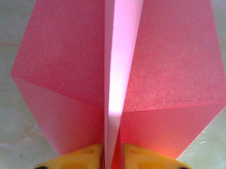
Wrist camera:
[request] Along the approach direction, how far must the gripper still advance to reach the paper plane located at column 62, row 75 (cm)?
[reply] roughly 1.0 cm
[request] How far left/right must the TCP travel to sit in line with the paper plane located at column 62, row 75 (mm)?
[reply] left: 27 mm
